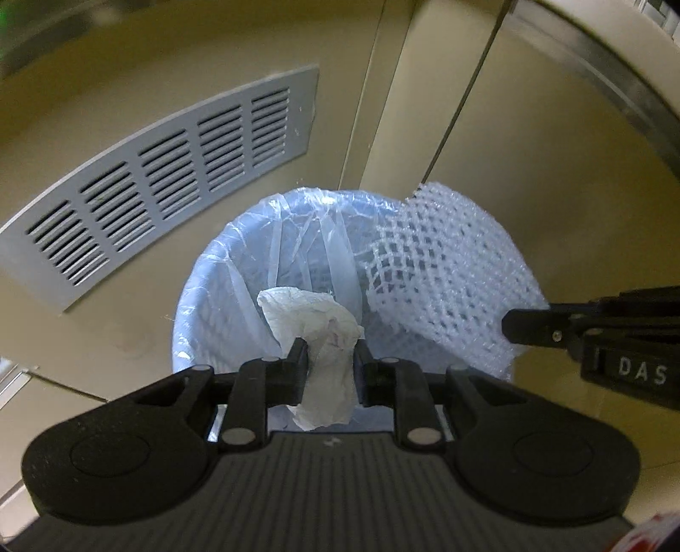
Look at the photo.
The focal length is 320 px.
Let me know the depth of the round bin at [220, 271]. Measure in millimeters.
I'd say 217 mm.
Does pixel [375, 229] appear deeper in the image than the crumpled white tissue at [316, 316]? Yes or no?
yes
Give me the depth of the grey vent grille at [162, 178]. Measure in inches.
About 6.2 in.
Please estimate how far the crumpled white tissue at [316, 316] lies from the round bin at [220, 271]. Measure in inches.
Somewhere around 4.0 in.
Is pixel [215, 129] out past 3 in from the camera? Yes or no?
yes
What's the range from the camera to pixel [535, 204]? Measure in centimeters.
I'd say 22.6 cm.
